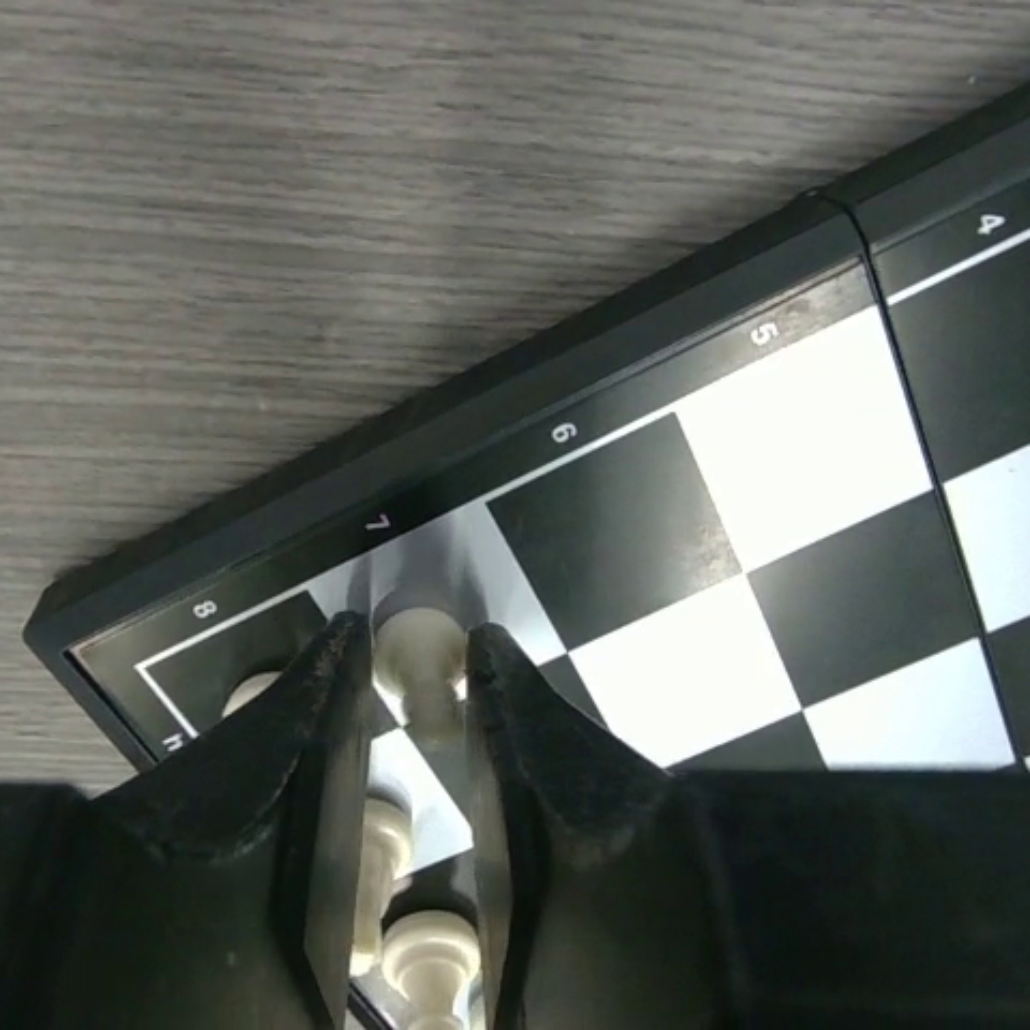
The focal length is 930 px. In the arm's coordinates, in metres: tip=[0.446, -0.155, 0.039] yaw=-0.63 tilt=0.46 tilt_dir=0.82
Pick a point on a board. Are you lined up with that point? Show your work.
Board: at (638, 346)
Spot straight below the gripper: (413, 631)
Error right in the image ≈ 0.032 m
Error up in the image ≈ 0.046 m
Image right, in the arm's axes = (cos(yaw), sin(yaw)) = (cos(-0.63), sin(-0.63)) = (0.808, -0.589)
Image up, in the arm's axes = (-sin(yaw), cos(yaw)) = (0.589, 0.808)
Move = error right × image right + error up × image up = 0.032 × (0.808, -0.589) + 0.046 × (0.589, 0.808) = (0.053, 0.018) m
Goal = tip + move = (0.446, -0.155) + (0.053, 0.018) = (0.499, -0.137) m
Distance to move = √(0.053² + 0.018²) = 0.056 m
Lined up (within 0.02 m)? 0.056 ≥ 0.02, so no
